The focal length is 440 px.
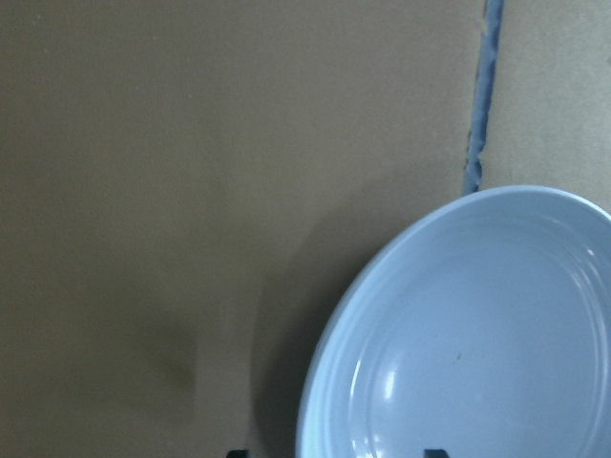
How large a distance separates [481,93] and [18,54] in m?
0.188

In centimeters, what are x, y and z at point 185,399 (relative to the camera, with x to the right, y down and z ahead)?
(-4.7, 6.5, 17.2)

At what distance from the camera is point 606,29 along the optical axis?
0.229 m

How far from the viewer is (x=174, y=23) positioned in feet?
0.534

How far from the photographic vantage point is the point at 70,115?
0.505ft

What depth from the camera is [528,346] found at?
0.219 meters

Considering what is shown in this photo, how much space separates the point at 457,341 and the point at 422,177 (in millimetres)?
77

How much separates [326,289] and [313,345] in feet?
0.080

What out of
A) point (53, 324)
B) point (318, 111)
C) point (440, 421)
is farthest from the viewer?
point (440, 421)

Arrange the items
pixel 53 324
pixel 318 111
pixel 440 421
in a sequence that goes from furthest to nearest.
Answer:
pixel 440 421, pixel 318 111, pixel 53 324

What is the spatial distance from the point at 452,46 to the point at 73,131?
0.162 metres

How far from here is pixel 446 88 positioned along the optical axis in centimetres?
20.1

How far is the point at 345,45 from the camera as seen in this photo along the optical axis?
18.5 cm

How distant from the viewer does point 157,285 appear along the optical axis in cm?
16.6

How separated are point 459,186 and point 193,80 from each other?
0.126 m

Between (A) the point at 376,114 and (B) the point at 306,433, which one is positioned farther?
(A) the point at 376,114

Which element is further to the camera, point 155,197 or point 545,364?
point 545,364

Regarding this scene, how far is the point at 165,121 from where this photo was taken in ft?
0.538

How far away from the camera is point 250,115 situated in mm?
174

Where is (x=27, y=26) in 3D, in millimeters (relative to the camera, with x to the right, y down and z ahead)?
(-94, -69, 148)

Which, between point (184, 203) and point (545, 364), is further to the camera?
point (545, 364)

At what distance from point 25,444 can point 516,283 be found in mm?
214

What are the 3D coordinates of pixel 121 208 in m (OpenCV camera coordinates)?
(-0.067, -0.008, 0.161)
